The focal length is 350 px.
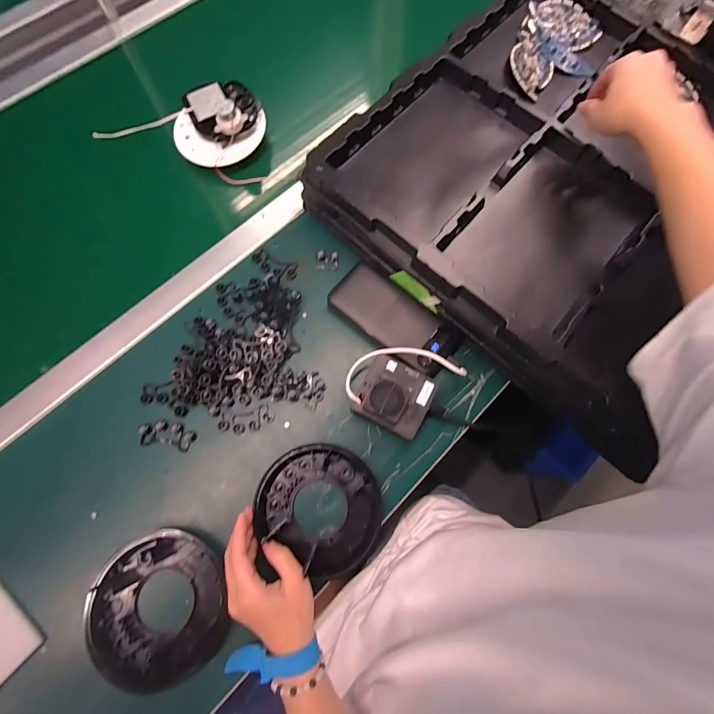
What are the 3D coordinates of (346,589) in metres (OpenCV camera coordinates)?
(-0.013, 0.309, 0.463)

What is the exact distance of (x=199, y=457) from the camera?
38.9 cm

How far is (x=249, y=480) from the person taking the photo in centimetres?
38.8

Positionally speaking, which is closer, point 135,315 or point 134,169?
point 135,315

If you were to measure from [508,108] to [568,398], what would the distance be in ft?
1.19

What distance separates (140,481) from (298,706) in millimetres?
263

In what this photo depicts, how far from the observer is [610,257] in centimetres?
39.5

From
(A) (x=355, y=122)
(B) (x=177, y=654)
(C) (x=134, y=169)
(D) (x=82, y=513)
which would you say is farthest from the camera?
(C) (x=134, y=169)

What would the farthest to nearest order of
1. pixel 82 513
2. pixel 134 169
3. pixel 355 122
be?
pixel 134 169 → pixel 355 122 → pixel 82 513

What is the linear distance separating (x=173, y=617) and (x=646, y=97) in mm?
656

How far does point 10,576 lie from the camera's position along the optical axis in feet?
1.14

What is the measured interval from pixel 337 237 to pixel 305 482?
0.31 m

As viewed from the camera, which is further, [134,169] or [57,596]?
[134,169]

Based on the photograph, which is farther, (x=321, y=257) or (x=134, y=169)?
(x=134, y=169)

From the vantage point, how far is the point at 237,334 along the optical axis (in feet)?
1.32

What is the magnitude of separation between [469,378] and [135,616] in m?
0.42

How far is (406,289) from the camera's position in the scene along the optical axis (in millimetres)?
423

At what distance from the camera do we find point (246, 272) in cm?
45.0

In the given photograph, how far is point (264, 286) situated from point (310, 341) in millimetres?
90

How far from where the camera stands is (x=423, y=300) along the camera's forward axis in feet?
1.37

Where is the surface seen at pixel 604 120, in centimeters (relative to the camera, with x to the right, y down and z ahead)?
(25.1, -23.9, 35.3)

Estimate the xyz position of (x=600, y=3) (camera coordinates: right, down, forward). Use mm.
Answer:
(338, -491, 484)

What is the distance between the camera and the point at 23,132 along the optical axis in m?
0.61
